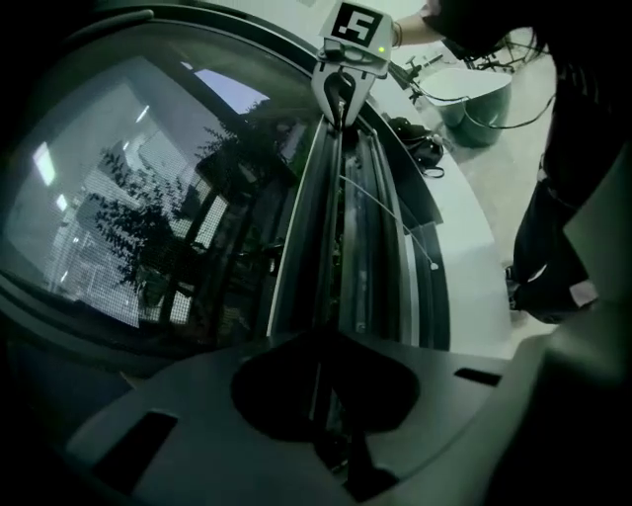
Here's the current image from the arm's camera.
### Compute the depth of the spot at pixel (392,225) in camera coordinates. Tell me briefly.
About 22.9 cm from the camera.

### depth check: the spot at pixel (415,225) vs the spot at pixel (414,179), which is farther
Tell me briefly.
The spot at pixel (415,225) is deeper.

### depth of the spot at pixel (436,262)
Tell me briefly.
64.6 cm or so.

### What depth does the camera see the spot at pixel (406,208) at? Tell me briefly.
Approximately 65.3 cm.

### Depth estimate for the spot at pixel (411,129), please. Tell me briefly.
Its depth is about 68.1 cm.

